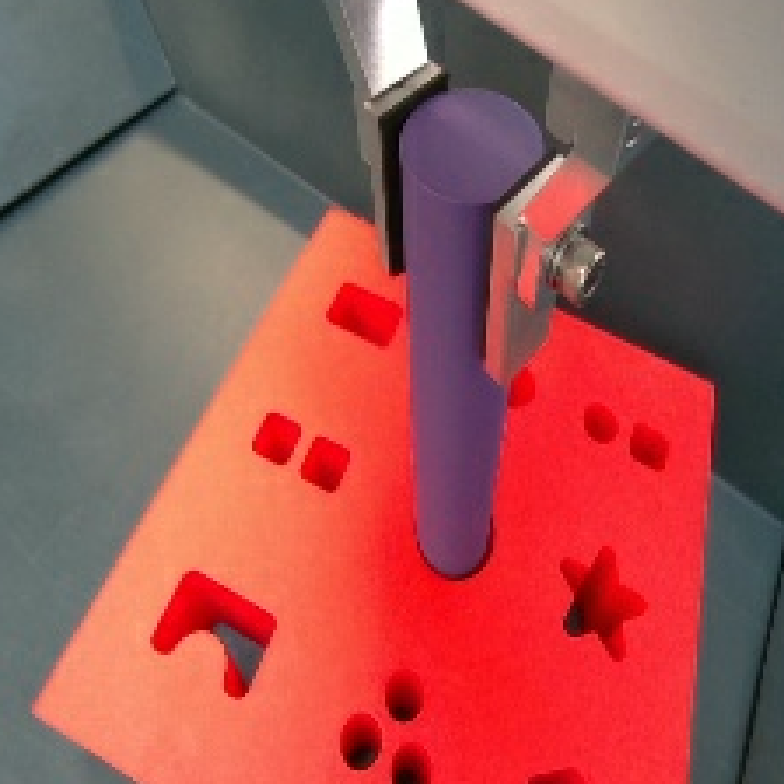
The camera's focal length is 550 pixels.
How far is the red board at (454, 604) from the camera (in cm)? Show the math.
Real span ≈ 22.8 cm
Opposite edges: (173, 472), (689, 715)
Span in the image = √((689 - 173)² + (715 - 472)²) = 570 px
Depth = focal length · real span / span in the image = 550 · 22.8 / 570 = 22.0 cm
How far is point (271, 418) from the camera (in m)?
0.258
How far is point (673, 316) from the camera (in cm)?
30.2
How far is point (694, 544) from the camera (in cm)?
24.8
